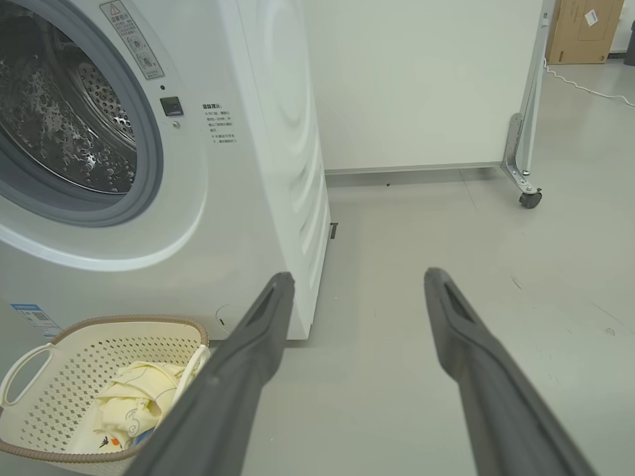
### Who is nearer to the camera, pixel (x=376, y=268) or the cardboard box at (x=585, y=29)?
Pixel (x=376, y=268)

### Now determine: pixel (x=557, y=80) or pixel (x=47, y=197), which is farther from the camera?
Pixel (x=557, y=80)

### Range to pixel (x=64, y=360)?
59.2 cm

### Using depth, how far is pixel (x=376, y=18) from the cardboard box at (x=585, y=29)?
233.3 cm

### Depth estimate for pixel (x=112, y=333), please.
61.9 cm

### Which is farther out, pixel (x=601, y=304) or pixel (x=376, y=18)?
Pixel (x=376, y=18)

